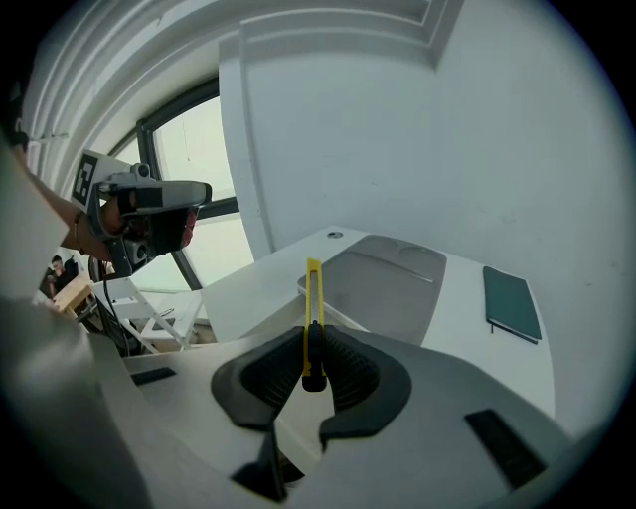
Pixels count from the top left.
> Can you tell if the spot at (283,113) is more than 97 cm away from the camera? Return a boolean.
False
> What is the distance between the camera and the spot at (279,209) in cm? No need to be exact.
70
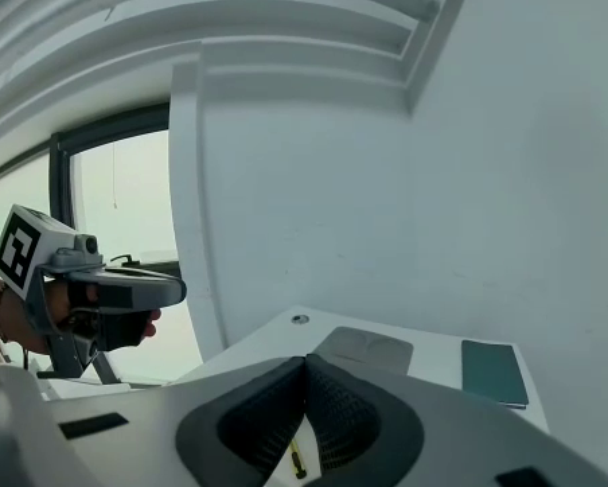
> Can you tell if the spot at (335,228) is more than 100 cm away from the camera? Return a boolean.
False
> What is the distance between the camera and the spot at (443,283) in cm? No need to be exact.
73
